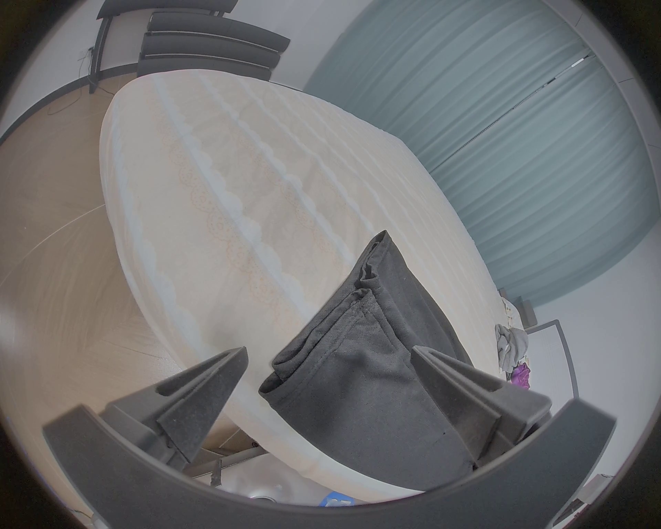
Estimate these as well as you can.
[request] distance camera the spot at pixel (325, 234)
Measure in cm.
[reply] Roughly 18.2 cm from the viewpoint.
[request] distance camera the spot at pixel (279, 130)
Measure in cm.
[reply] Roughly 21.7 cm from the viewpoint.
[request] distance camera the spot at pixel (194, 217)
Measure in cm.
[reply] Roughly 11.1 cm from the viewpoint.
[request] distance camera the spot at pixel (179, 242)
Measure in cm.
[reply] Roughly 10.0 cm from the viewpoint.
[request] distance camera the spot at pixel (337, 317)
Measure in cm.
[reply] Roughly 14.8 cm from the viewpoint.
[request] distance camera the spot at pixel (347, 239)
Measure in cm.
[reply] Roughly 19.8 cm from the viewpoint.
